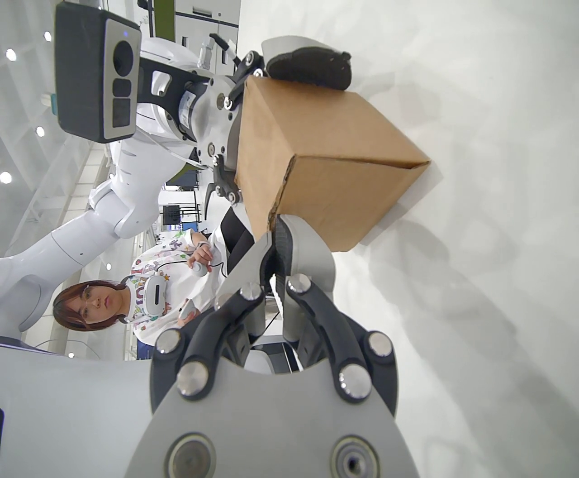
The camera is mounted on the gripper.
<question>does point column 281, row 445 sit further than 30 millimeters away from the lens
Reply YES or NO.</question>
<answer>YES</answer>
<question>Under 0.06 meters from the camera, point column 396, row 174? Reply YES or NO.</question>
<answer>NO</answer>
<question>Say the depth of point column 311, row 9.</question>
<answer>18.5 centimeters</answer>
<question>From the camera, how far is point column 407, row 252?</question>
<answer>13.2 centimeters</answer>
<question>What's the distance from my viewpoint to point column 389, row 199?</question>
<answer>12.8 centimeters</answer>
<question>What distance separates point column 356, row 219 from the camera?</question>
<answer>13.5 centimeters</answer>
